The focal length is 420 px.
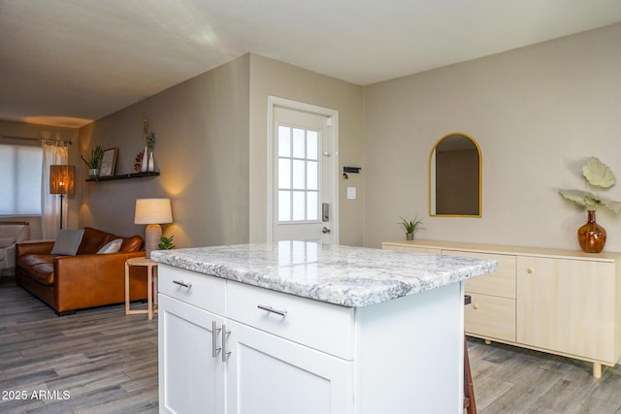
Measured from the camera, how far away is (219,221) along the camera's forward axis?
3.98 m

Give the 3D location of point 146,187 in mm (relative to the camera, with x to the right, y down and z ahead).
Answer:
(-2053, -242, 5215)

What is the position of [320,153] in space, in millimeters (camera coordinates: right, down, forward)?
(105, -551, 4316)

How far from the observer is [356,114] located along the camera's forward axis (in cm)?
461

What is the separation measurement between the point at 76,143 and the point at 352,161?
5.29 metres

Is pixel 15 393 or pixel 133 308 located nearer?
pixel 15 393

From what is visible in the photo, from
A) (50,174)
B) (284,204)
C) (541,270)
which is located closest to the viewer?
(541,270)

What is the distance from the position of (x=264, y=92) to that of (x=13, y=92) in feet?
10.9

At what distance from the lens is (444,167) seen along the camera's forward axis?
3965 millimetres

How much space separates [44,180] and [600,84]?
291 inches

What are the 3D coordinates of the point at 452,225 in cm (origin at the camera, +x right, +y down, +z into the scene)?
(133, 17, 391)

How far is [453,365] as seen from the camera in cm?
148

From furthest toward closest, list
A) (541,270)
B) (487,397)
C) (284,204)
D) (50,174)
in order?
(50,174) > (284,204) > (541,270) > (487,397)

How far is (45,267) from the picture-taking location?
4586mm

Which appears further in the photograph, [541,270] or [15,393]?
[541,270]

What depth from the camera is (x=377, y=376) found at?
3.77 feet

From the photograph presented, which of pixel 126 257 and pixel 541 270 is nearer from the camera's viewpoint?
pixel 541 270

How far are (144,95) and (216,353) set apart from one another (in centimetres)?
435

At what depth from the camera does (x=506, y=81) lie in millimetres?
3568

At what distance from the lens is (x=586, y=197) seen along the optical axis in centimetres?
307

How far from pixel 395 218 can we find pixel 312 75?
169 cm

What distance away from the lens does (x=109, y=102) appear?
212 inches

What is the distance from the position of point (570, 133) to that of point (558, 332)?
1.50 meters
